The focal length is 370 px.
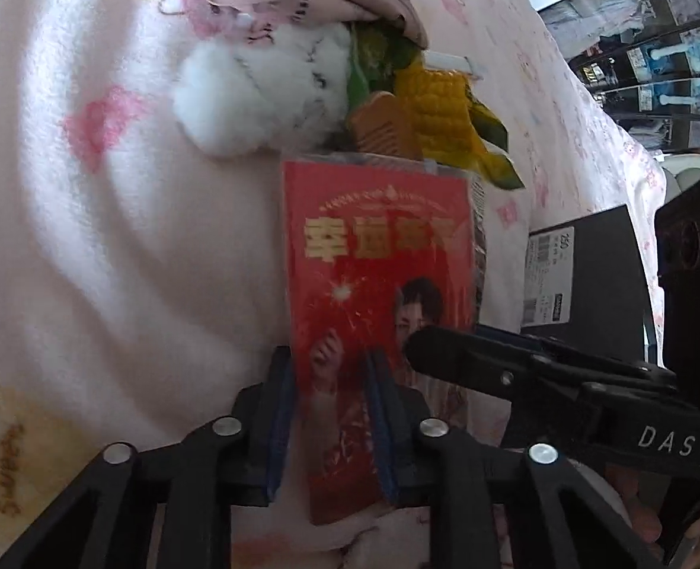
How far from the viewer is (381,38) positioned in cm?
14.0

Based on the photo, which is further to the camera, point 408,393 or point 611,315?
point 611,315

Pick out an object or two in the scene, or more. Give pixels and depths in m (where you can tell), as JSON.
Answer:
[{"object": "dark glossy cabinet", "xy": [672, 57]}, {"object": "pink cartoon-print blanket", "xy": [31, 146], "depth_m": 0.060}]

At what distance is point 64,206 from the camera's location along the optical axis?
0.07 meters

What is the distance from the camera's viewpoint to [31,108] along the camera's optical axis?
5.8 centimetres

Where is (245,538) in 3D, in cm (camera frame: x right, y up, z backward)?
(-3.1, -8.2, -9.2)

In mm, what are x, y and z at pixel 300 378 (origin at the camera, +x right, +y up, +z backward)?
(-15, -29, -109)

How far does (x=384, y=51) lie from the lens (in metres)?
0.14

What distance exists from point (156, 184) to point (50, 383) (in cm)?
5.9

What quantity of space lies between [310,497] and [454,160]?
0.507ft

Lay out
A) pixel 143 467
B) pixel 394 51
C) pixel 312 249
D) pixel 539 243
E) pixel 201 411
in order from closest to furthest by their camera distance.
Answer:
pixel 143 467, pixel 201 411, pixel 312 249, pixel 394 51, pixel 539 243

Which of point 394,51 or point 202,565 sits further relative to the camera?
point 394,51

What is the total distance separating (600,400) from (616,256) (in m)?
0.22

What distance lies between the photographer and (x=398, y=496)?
65mm

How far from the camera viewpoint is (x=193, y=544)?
4.4 cm

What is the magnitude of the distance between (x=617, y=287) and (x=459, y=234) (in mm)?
176

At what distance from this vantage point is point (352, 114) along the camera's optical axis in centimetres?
11.7

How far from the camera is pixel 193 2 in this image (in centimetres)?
9.5
